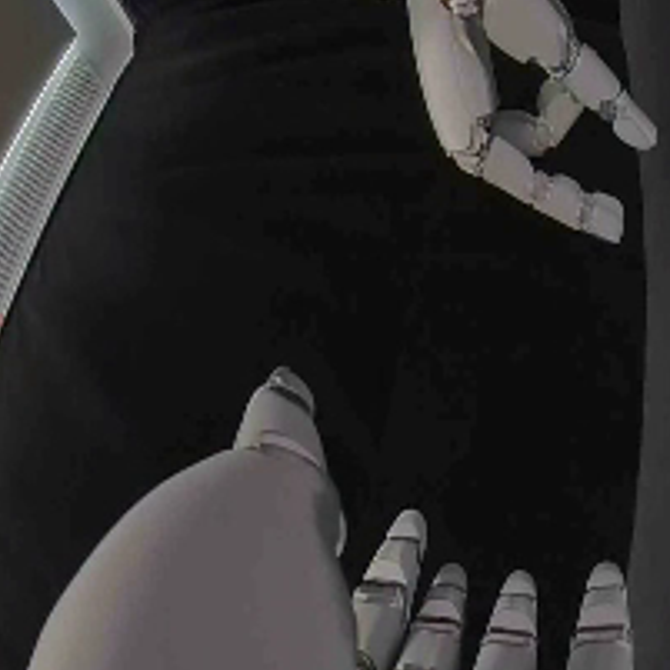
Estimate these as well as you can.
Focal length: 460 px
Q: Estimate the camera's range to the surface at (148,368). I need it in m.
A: 0.861 m
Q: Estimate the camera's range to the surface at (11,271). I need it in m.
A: 1.184 m
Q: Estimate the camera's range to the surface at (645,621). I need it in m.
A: 0.238 m
